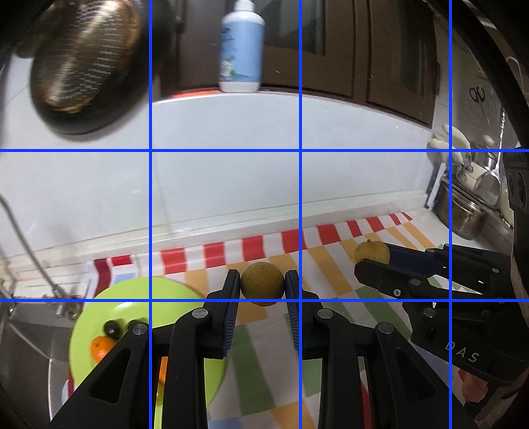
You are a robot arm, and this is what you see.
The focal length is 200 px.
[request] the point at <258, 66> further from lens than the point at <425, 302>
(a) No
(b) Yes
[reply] (b) Yes
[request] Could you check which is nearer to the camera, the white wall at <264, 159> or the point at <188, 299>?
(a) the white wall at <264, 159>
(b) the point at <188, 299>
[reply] (b) the point at <188, 299>
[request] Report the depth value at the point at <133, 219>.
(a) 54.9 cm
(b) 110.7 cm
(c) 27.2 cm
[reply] (c) 27.2 cm
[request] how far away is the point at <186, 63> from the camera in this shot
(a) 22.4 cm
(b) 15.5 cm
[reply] (a) 22.4 cm
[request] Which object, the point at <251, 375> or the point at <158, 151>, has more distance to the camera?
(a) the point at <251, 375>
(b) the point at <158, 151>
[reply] (b) the point at <158, 151>
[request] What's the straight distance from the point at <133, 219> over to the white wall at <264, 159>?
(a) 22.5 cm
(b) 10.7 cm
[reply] (a) 22.5 cm
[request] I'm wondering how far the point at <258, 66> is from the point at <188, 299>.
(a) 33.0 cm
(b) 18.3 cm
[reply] (a) 33.0 cm
